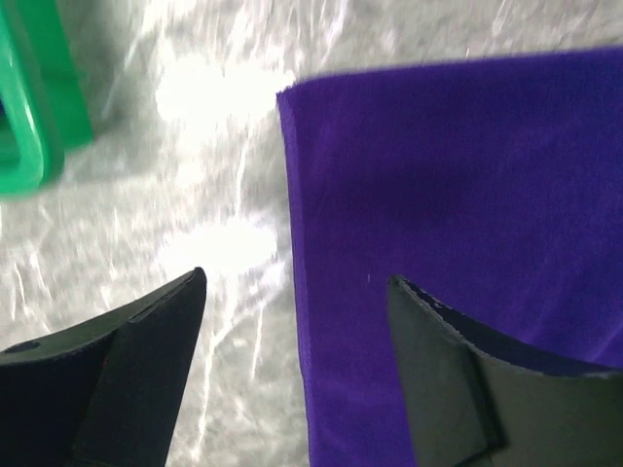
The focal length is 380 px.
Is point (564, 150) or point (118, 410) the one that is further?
point (564, 150)

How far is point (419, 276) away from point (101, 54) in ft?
0.69

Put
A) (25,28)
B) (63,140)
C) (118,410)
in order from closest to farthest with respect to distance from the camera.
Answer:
(118,410) < (25,28) < (63,140)

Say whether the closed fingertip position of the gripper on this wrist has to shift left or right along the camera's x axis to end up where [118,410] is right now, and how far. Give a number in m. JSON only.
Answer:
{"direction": "left", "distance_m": 0.036}

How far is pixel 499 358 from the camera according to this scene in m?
0.07

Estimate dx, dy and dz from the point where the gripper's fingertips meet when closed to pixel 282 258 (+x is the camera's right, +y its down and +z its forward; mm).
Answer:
(-10, -4, 80)

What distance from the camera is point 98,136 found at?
20.9cm

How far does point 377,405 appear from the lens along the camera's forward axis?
255 mm

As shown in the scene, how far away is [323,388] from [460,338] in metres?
0.19

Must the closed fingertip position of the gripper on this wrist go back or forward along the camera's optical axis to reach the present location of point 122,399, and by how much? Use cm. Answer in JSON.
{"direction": "back", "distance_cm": 6.6}

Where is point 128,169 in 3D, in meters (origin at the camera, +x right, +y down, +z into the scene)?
(-0.102, -0.037, 0.214)

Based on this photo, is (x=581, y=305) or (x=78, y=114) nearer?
(x=78, y=114)

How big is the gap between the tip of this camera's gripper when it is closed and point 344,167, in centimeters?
8.2

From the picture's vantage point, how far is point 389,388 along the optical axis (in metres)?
0.25

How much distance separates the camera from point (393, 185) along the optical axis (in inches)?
8.17

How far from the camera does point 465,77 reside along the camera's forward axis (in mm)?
191

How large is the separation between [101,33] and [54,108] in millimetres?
49

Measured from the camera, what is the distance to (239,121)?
205 mm

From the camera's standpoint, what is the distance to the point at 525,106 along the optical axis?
0.19 metres

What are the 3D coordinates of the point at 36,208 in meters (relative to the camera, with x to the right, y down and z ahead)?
(-0.162, -0.016, 0.223)

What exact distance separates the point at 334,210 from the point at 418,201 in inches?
1.82

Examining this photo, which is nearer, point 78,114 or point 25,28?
point 25,28

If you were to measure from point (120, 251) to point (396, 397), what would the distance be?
0.20 m

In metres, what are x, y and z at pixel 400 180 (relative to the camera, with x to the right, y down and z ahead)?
(0.049, -0.030, 0.206)

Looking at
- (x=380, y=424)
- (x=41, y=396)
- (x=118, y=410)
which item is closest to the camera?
(x=41, y=396)

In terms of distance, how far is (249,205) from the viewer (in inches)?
8.63

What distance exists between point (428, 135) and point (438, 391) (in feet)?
0.48
